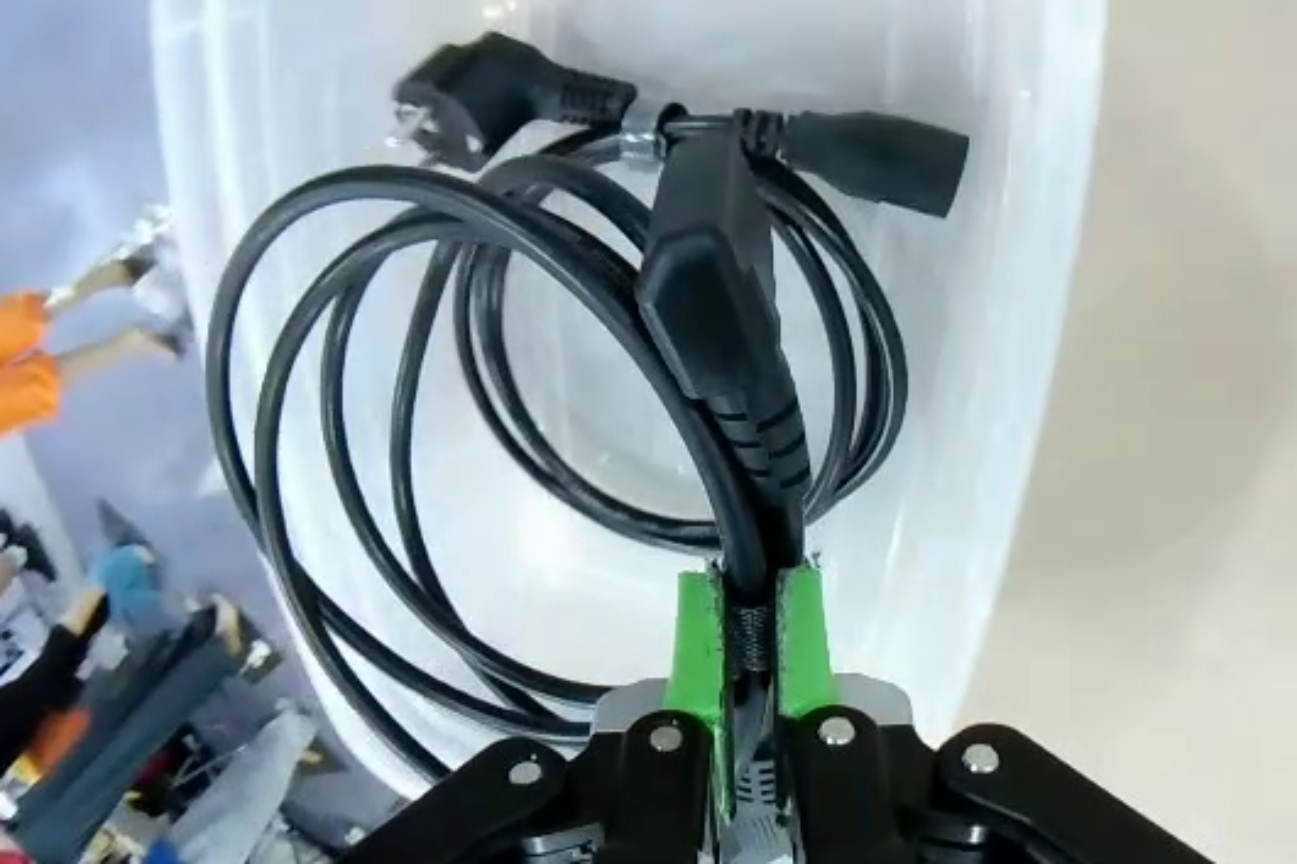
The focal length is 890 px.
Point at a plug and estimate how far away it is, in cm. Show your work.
Pixel: (872, 155)
Edge pixels: (784, 134), (960, 177)
Size in the image = sqrt((960 - 784)^2 + (177 - 134)^2) = 181 px
Real size ≈ 4.7 cm
Depth = focal length * real size / size in the image = 890 * 4.7 / 181 = 23.1 cm
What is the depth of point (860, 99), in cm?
23.2
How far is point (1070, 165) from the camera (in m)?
0.132
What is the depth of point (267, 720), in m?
2.647
